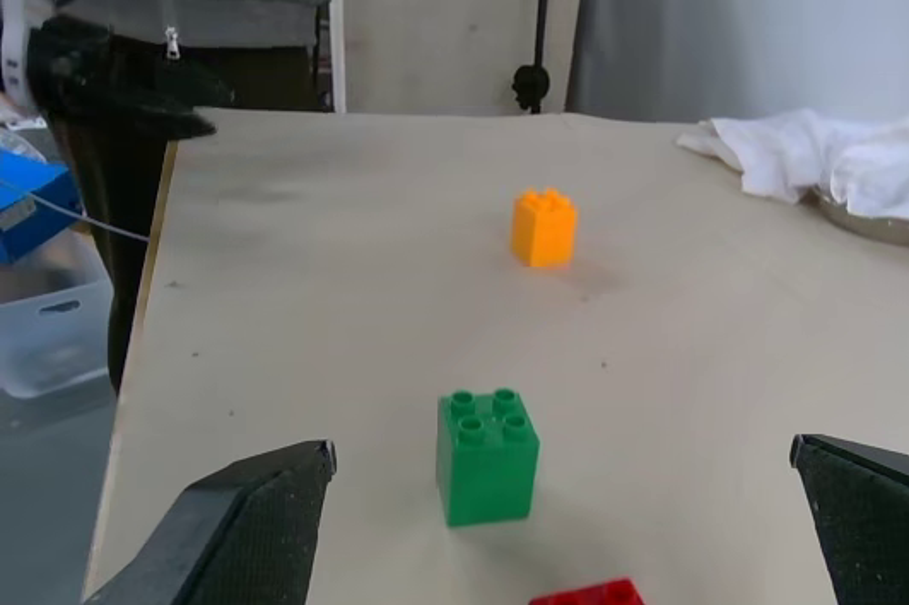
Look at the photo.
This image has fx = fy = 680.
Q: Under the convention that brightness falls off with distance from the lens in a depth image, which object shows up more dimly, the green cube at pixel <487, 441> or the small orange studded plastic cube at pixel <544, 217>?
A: the small orange studded plastic cube
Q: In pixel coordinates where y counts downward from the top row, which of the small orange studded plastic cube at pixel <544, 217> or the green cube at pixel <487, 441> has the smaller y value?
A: the small orange studded plastic cube
